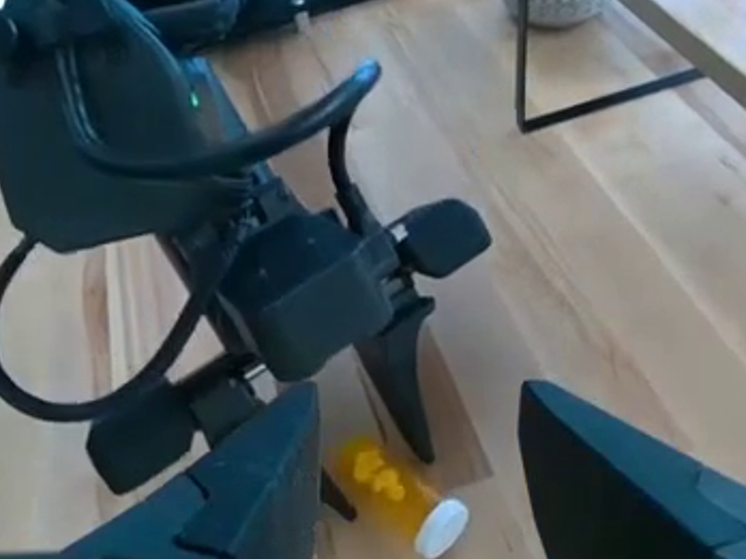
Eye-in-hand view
[request] Distance from the jaw tips to the white cap near [444, 525] along the approach axis?
Options: 146 mm | 294 mm
[reply] 146 mm
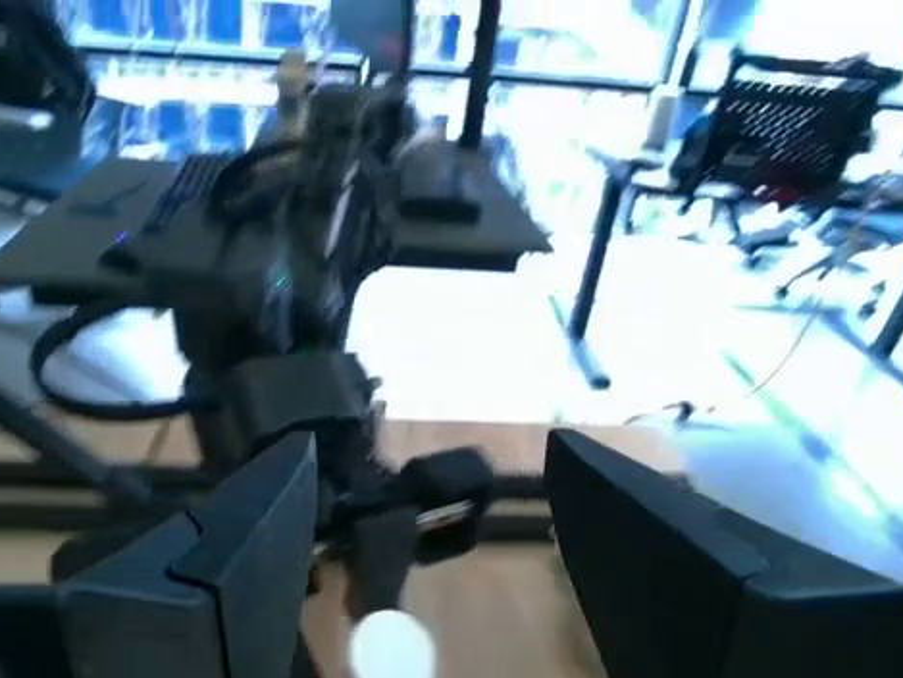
[request] Distance from the jaw tips to the white cap near [393, 655] along the approach axis?
Options: 76 mm | 655 mm | 320 mm | 156 mm
[reply] 76 mm
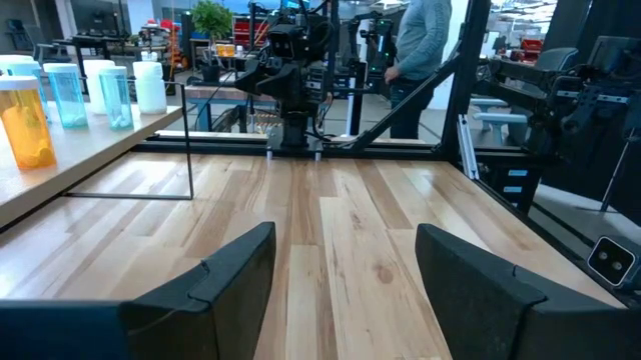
[request] Distance from the jaw tips to the white bottle near [147, 70] along the approach axis?
Options: 609 mm | 2114 mm | 1134 mm | 327 mm
[reply] 327 mm
